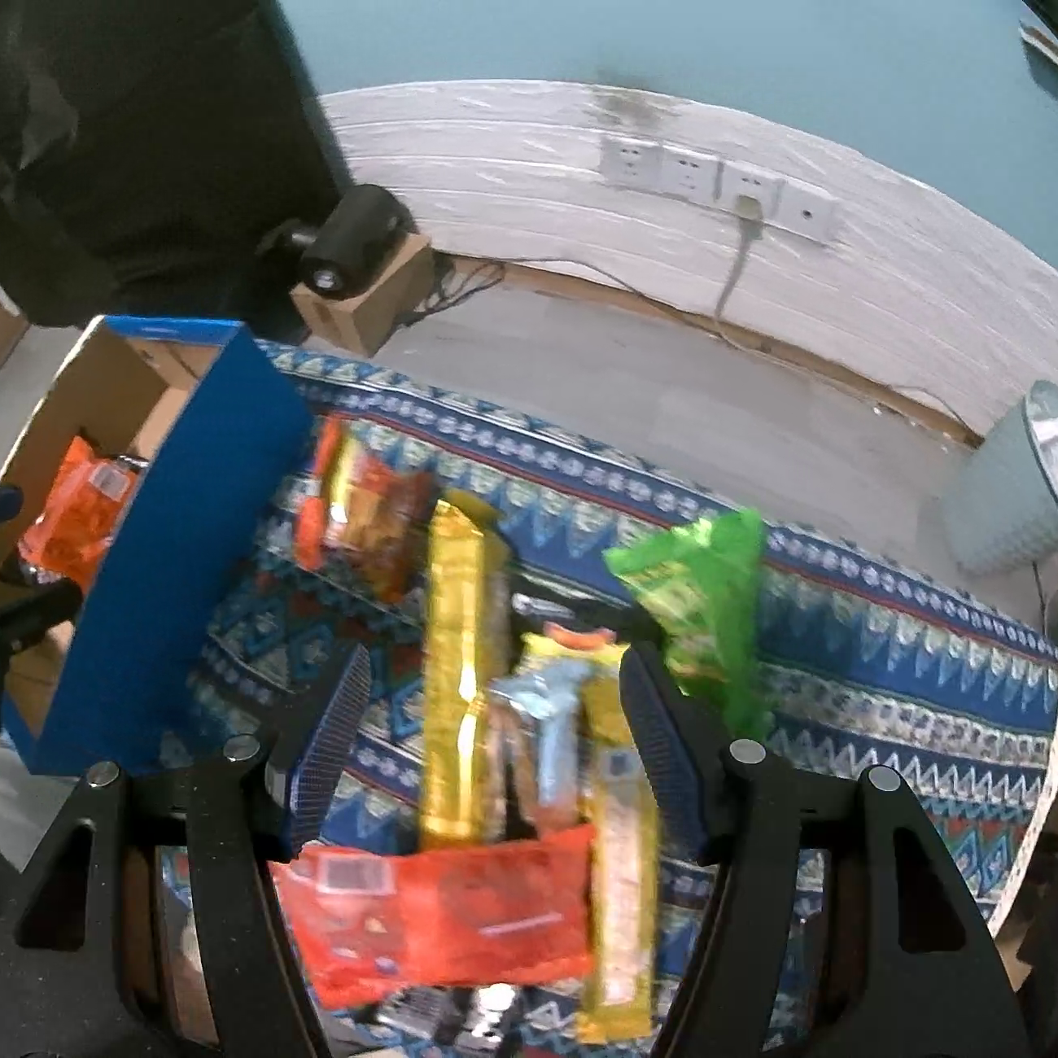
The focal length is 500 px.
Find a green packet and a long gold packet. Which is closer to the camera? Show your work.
Green packet: at (692, 574), depth ≈ 21.7 cm
Long gold packet: at (465, 648), depth ≈ 24.1 cm
Depths: 21.7 < 24.1
Answer: green packet
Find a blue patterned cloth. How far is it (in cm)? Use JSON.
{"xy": [881, 666], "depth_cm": 22.5}
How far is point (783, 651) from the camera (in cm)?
24.6
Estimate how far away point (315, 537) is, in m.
0.227
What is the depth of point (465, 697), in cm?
23.4
